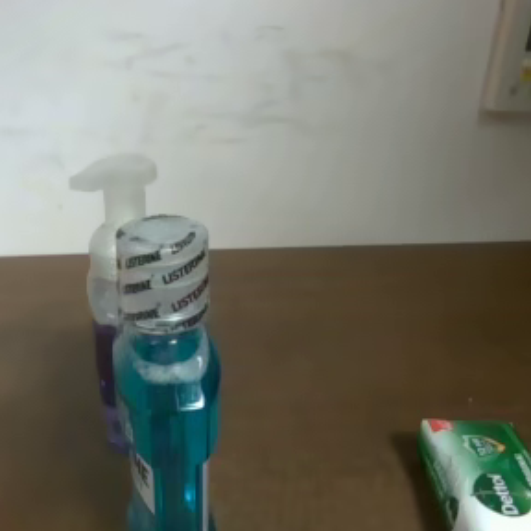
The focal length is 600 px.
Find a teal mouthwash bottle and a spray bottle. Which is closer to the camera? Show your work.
Teal mouthwash bottle: at (165, 353), depth ≈ 20.4 cm
Spray bottle: at (120, 174), depth ≈ 58.5 cm
Comparison: 20.4 < 58.5
Closer: teal mouthwash bottle
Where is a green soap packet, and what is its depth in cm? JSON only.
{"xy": [496, 496], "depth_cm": 28.9}
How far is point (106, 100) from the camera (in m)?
0.560
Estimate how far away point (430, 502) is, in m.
0.328
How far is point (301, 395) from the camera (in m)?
0.412
